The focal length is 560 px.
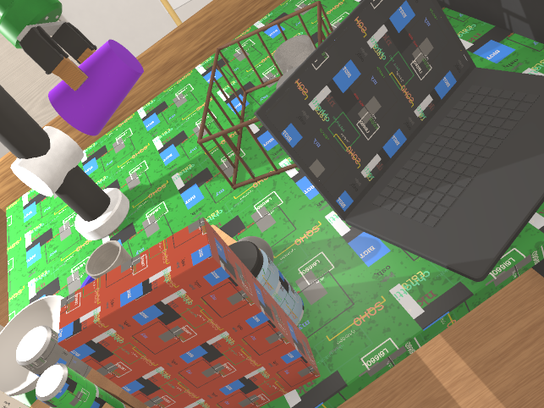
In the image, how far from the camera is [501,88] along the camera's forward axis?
34.49 inches

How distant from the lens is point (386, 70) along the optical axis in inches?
33.72

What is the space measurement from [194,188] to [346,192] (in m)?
0.379

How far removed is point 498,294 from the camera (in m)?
1.612

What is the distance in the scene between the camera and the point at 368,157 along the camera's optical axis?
2.812 ft

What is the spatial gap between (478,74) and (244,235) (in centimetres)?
46.1

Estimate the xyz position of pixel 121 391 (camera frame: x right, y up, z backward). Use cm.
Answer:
(-20.8, -25.9, -76.5)

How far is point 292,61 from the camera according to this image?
108.4 cm

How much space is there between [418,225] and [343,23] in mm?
307

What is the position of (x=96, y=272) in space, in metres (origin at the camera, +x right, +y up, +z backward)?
(-0.289, -0.114, -0.920)

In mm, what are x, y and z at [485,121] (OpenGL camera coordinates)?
(316, 122, -845)

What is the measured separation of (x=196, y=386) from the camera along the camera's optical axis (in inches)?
25.95

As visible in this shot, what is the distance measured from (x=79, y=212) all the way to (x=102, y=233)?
62 millimetres

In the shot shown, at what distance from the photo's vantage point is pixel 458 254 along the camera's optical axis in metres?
0.716

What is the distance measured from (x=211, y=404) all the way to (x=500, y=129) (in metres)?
0.552

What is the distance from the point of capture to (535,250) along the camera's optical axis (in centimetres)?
68.6

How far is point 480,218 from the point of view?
735mm
